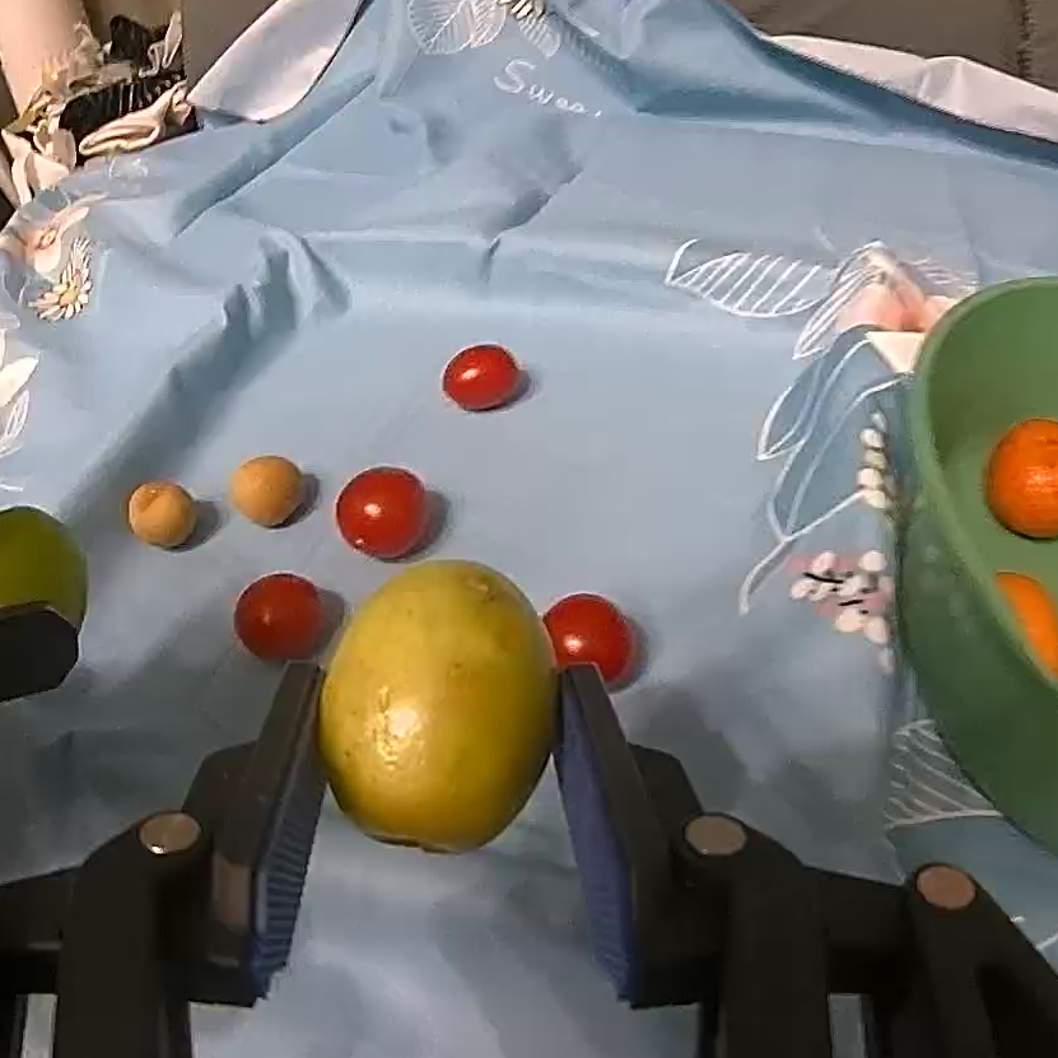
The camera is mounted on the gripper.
Input: Is it true that the green fruit @ (17, 557) is closer to the camera than the yellow fruit @ (442, 700)?
Output: no
Input: After swapping the green fruit @ (17, 557) with the yellow fruit @ (442, 700), is the yellow fruit @ (442, 700) on the right or left side of the green fruit @ (17, 557), as seen by the camera?
Output: left
Input: With only leftward moves allowed in the camera's view, which of the yellow fruit @ (442, 700) or the green fruit @ (17, 557) should be moved to close the gap between them?
Output: the yellow fruit
